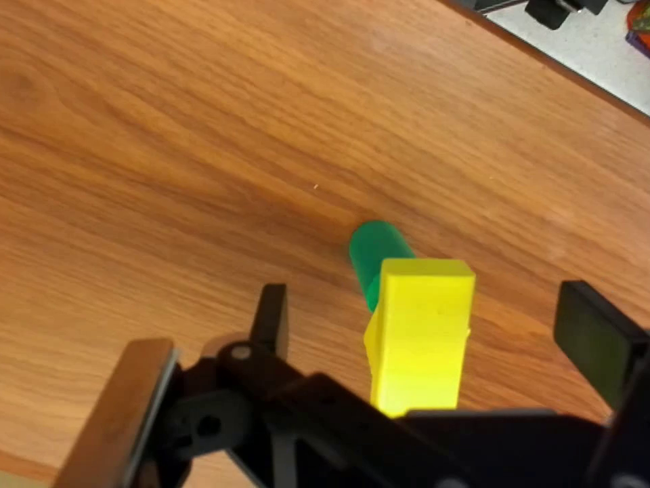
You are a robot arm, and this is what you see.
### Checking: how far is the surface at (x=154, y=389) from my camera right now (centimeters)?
The depth is 10.0 cm.

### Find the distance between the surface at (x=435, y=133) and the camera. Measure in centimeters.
26.6 cm from the camera.

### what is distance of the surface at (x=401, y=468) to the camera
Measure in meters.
Estimated at 0.072 m.

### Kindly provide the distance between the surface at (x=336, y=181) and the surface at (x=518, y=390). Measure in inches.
It comes to 7.5 in.

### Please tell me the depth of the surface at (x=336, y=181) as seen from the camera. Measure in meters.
It's roughly 0.270 m from the lens.

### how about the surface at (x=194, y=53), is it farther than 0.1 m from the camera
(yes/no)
Yes

